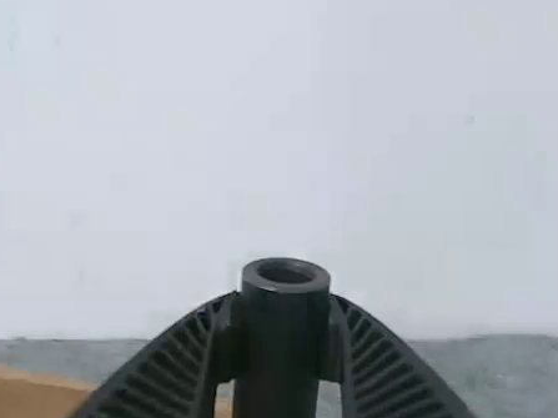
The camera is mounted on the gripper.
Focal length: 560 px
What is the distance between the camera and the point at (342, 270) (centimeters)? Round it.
approx. 34 cm
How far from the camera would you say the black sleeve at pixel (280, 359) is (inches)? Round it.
approx. 5 in
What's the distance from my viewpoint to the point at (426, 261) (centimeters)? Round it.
approx. 34 cm
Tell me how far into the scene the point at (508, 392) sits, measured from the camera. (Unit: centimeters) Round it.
approx. 28 cm
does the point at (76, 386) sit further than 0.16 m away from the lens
yes
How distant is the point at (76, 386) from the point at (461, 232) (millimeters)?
approx. 218 mm
